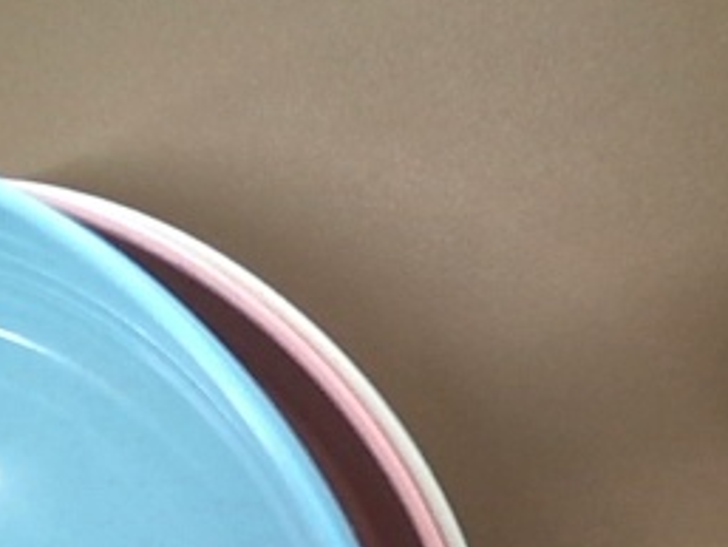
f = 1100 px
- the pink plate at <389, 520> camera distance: 17 cm
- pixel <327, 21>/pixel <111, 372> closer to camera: pixel <111, 372>
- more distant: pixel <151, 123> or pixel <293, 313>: pixel <151, 123>
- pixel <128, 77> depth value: 23 cm
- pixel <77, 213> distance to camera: 19 cm
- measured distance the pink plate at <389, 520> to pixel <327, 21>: 10 cm
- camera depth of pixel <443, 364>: 21 cm
